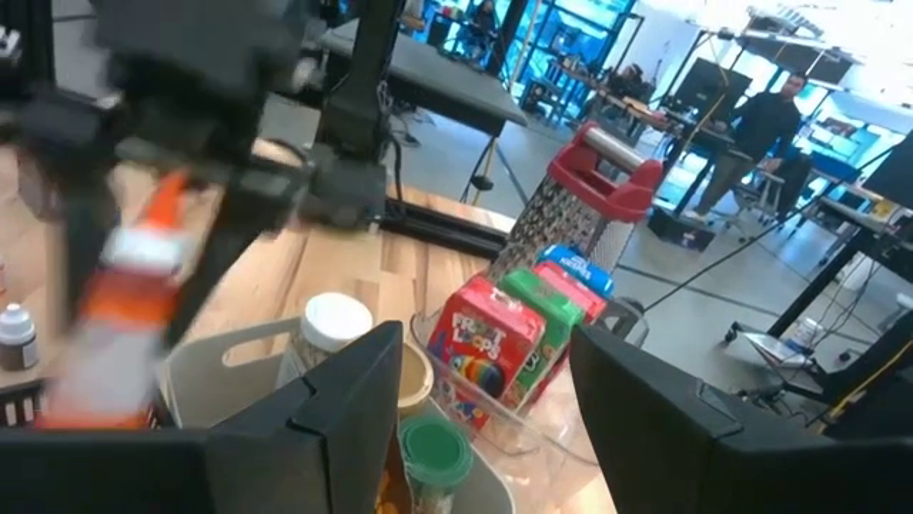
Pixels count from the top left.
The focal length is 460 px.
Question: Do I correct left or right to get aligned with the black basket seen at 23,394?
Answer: left

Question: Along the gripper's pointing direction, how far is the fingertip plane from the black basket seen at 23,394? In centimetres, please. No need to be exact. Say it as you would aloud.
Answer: eleven centimetres

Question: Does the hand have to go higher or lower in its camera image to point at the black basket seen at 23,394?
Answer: down

